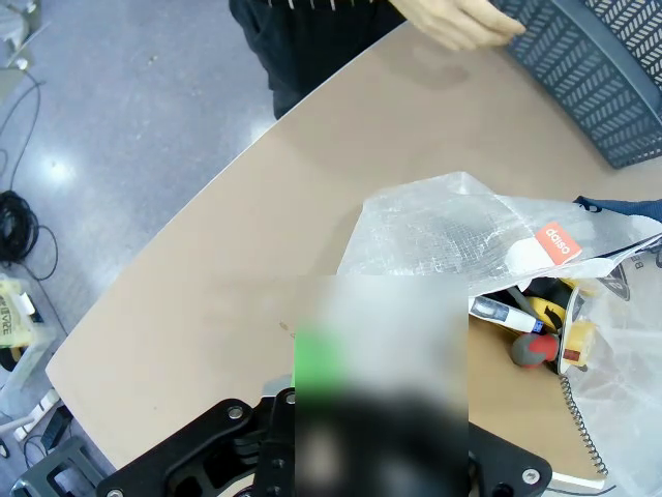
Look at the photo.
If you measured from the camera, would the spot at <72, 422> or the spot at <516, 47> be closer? spot at <516, 47>
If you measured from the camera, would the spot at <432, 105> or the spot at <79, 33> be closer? spot at <432, 105>
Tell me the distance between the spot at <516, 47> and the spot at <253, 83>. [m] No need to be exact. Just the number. 1.2
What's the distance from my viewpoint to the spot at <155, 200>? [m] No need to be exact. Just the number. 1.3
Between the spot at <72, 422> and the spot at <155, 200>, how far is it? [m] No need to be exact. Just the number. 1.2
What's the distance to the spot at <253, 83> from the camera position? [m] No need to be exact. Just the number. 1.3
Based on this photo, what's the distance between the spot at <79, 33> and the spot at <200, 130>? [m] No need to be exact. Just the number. 1.1
